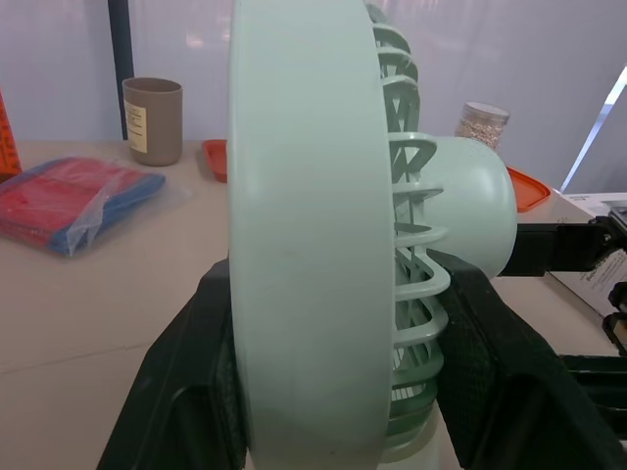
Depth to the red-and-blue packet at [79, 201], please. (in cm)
35.1 cm
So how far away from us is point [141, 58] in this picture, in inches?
23.5 in
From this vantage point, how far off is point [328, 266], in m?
0.057 m
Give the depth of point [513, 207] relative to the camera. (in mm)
118 mm
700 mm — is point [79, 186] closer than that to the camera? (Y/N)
Y
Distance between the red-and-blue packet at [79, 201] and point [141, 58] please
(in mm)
351 mm
